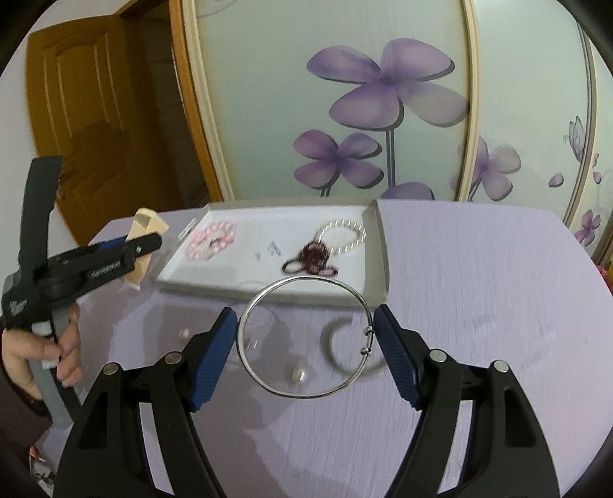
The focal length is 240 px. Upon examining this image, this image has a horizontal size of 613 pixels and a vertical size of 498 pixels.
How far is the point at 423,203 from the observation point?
0.373m

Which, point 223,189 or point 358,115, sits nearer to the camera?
point 358,115

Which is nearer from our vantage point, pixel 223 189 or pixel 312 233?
pixel 312 233

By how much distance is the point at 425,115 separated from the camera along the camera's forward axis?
0.543 meters

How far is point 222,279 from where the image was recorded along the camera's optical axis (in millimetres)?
286

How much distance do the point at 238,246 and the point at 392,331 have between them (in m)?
0.281

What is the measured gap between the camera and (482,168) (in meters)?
0.627

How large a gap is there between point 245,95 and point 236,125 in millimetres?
103

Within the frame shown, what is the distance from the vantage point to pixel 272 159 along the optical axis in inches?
27.76

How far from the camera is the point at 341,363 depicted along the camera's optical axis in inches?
7.43

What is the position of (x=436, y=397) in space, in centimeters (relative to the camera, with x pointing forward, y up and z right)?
(5.1, -4.4, 3.8)

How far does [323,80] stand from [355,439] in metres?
0.723

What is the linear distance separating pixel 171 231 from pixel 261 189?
432 mm

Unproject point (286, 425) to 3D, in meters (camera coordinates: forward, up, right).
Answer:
(0.150, -0.140, -0.015)

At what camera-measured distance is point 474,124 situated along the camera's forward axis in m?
0.504

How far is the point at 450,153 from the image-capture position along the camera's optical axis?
23.55 inches

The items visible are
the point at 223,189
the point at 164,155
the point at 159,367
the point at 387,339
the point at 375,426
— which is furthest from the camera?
the point at 164,155
